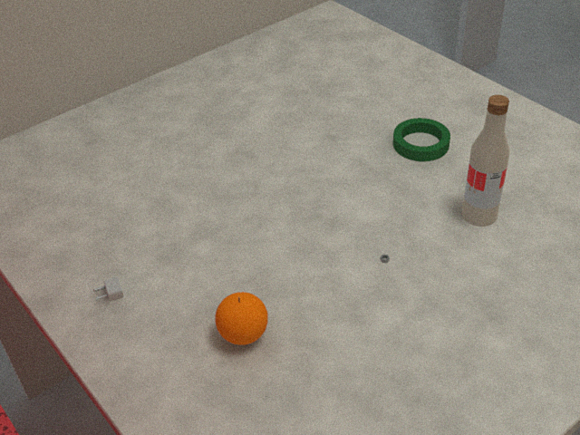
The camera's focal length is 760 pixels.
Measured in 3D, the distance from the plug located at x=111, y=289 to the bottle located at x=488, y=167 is two feet.
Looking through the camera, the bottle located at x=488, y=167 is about four feet away.
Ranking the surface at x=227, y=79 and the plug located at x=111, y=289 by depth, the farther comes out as the surface at x=227, y=79.
